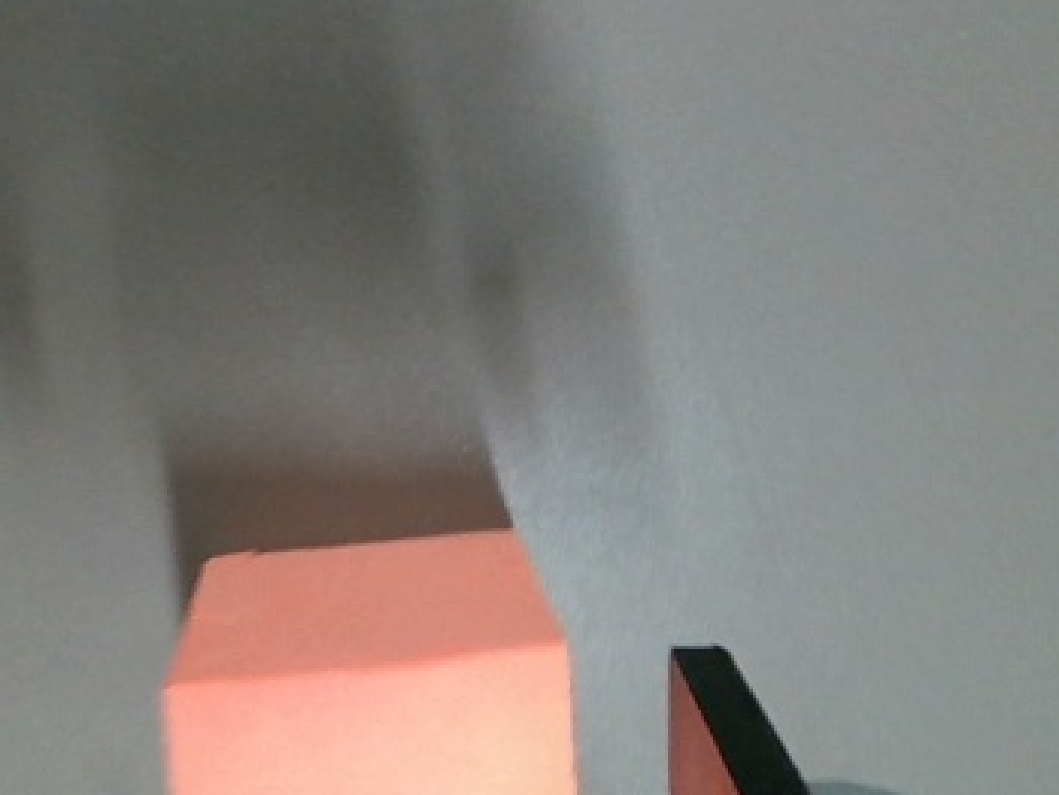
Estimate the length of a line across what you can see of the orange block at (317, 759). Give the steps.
Real size ≈ 6.3 cm
Edge pixels: (167, 768), (570, 745)
Size in the image = √((570 − 167)² + (768 − 745)²) = 404 px
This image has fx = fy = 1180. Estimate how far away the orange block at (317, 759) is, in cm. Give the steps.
Depth = focal length × real size / size in the image = 1180 × 6.3 / 404 = 18.4 cm
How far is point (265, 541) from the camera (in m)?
0.234
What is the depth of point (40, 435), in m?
0.231
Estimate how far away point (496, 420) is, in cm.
23.5
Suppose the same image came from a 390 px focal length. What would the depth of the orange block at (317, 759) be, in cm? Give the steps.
Depth = focal length × real size / size in the image = 390 × 6.3 / 404 = 6.1 cm
